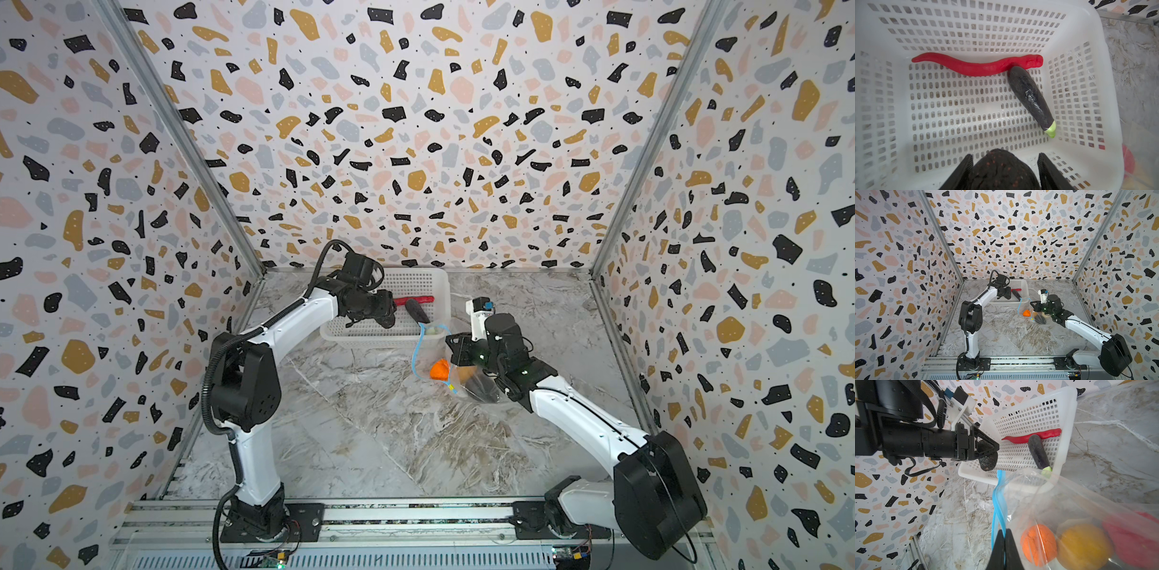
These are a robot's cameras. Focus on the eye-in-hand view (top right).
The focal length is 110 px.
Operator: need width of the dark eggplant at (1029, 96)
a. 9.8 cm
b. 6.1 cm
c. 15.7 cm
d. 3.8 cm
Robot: d
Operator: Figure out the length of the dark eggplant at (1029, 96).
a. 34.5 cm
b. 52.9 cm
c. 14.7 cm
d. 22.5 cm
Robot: c
